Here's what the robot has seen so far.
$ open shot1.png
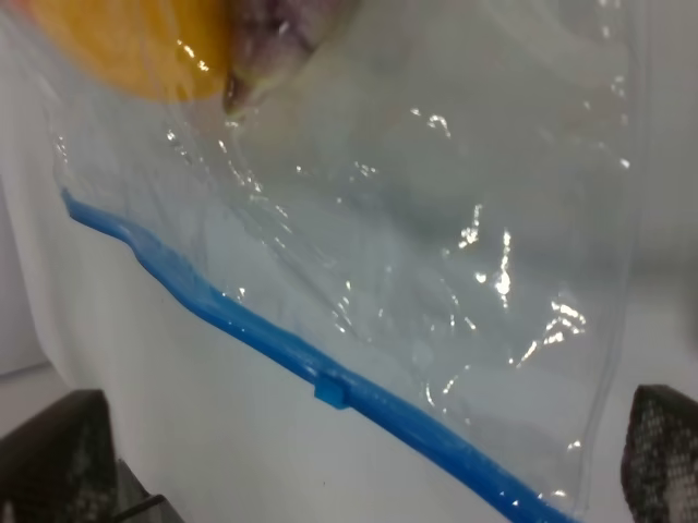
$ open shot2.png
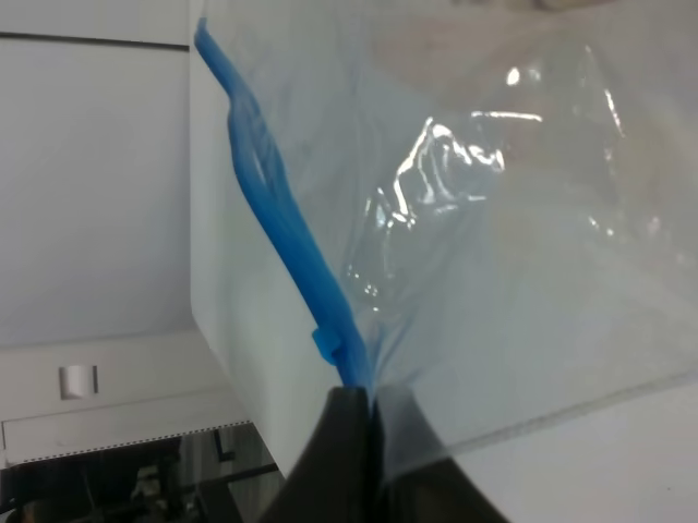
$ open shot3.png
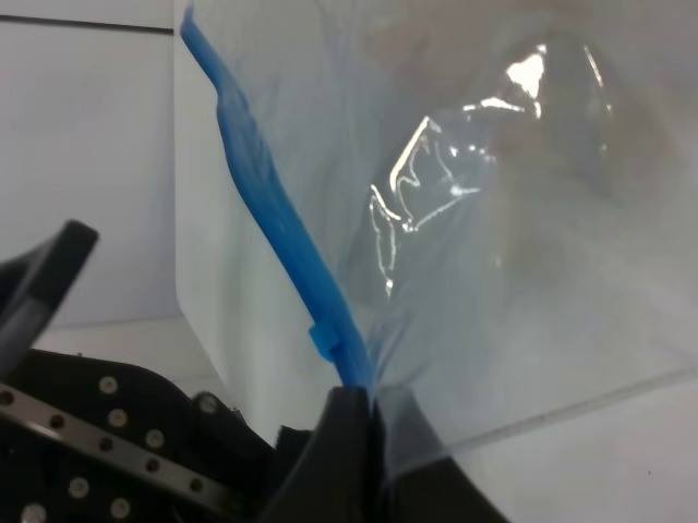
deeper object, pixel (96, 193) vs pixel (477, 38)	Pixel (96, 193).
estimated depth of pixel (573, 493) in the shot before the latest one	0.258 m.
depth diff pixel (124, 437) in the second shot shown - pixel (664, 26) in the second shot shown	1.232 m.
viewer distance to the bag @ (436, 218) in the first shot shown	0.200 m.
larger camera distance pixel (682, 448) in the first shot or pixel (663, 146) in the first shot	Pixel (663, 146) in the first shot.
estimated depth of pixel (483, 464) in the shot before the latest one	0.297 m.
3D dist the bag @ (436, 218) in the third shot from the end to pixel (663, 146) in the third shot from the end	0.073 m.
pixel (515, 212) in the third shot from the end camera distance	0.175 m.
